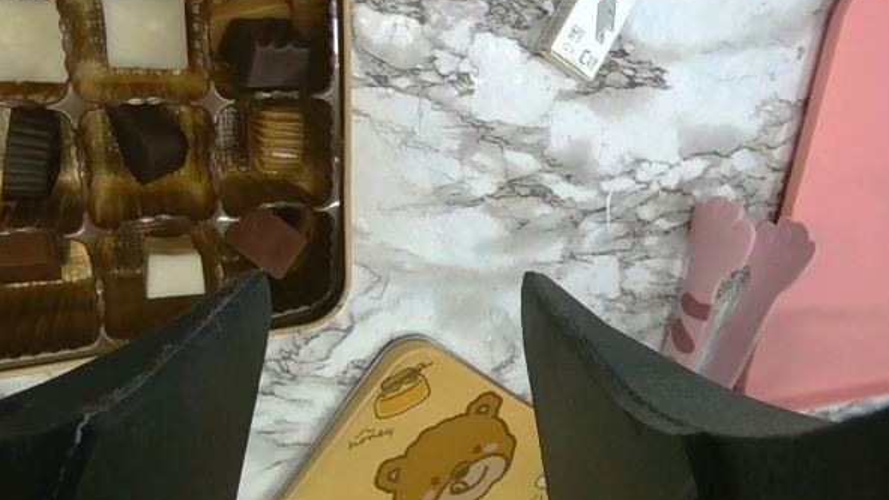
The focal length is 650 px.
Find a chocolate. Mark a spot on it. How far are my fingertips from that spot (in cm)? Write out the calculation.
Where the fingertips would meet: pixel (393, 285), depth ≈ 14.9 cm
Chocolate: pixel (150, 138), depth ≈ 23.6 cm
Forward = object depth − fingertip depth = 23.6 − 14.9 = 8.7 cm
Right of the fingertips ≈ -9.3 cm
Down from the fingertips ≈ -4.2 cm
Distance = √(forward² + right² + down²) = √(8.7² + (-9.3)² + (-4.2)²) = 13.4 cm
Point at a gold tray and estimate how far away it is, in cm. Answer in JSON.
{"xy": [18, 329], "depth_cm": 22.6}
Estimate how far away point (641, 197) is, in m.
0.38
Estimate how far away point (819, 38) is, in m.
0.40
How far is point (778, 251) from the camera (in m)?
0.41
